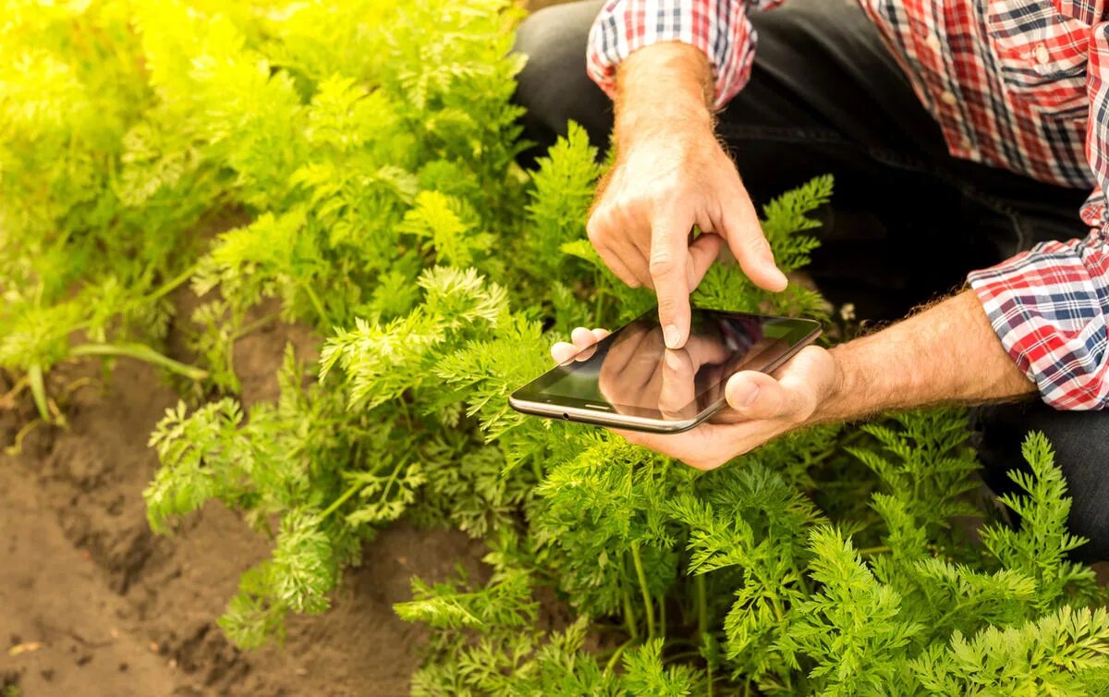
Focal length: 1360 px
> Estimate the camera's range to the tablet at (662, 372). (Unit: inches)
roughly 31.5 inches
> Estimate the camera's range to pixel (449, 77). (Unit: inches)
roughly 40.7 inches
> Estimate the camera's range to pixel (632, 255). (Unit: inches)
roughly 34.9 inches
> Estimate the camera's range to pixel (1037, 39). (Unit: inches)
roughly 34.9 inches
> Estimate the camera's range to pixel (424, 0). (Unit: inches)
roughly 41.3 inches
